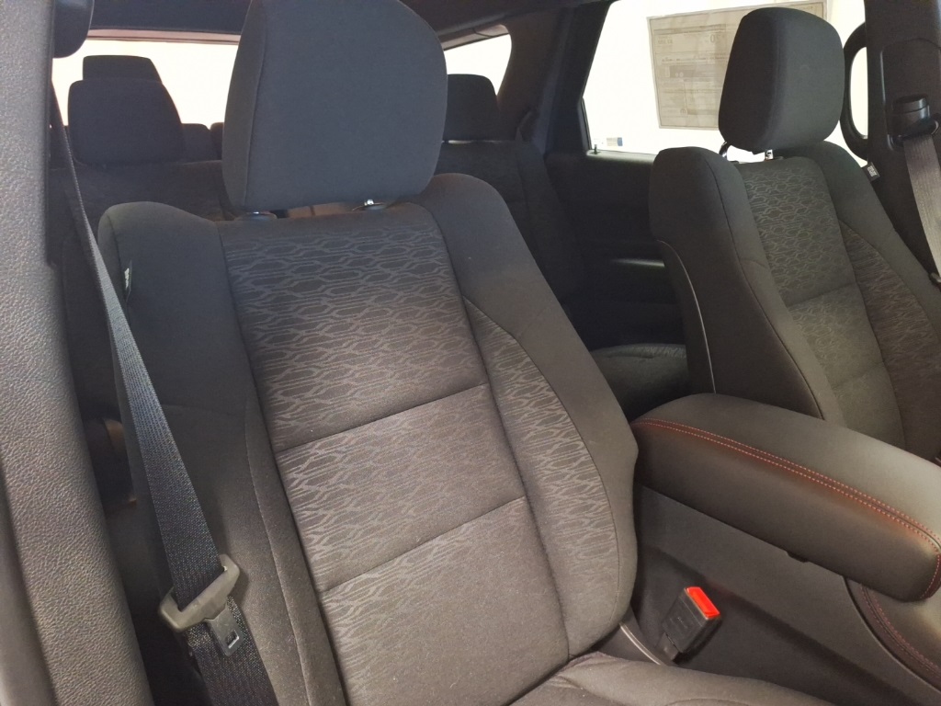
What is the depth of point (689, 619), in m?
0.763
